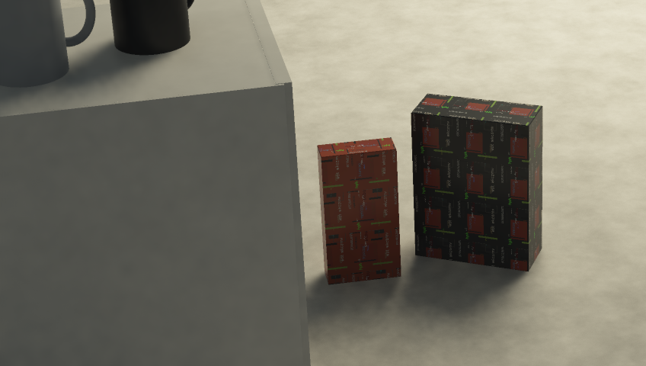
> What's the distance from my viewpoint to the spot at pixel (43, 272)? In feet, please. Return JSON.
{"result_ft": 5.5}
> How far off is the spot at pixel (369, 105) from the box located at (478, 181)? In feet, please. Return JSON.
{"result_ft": 1.9}
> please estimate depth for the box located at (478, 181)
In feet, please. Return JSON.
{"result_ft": 7.1}
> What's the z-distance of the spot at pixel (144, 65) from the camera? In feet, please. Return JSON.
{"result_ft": 5.6}
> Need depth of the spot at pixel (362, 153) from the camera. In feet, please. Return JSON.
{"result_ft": 6.9}
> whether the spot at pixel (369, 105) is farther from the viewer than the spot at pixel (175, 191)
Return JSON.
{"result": true}
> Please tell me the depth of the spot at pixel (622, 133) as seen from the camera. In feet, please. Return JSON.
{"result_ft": 8.4}
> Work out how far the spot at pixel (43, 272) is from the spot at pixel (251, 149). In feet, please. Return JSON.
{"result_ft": 0.8}
